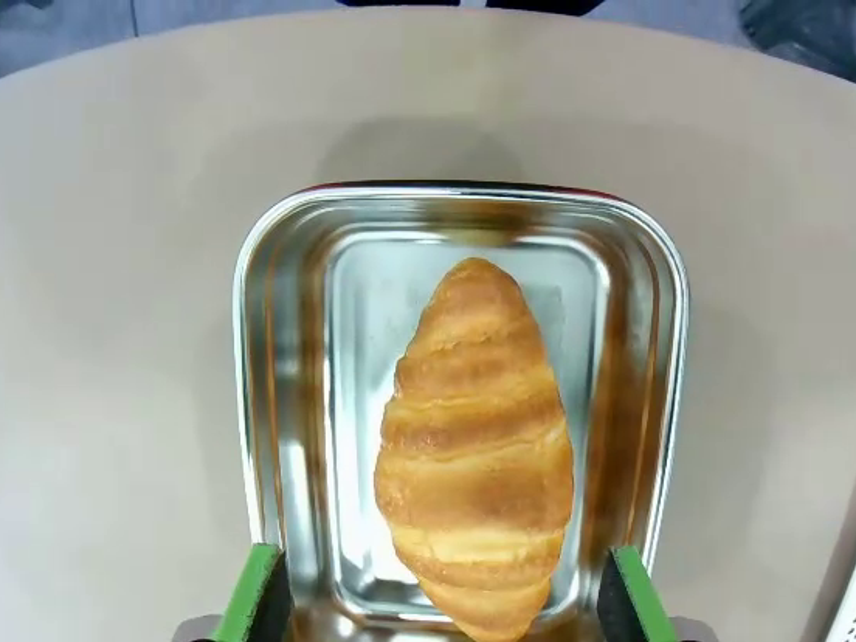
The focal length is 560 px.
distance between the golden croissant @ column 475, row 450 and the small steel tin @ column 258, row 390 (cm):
6.9
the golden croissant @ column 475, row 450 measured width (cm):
6.2
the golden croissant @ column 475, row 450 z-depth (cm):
16.7
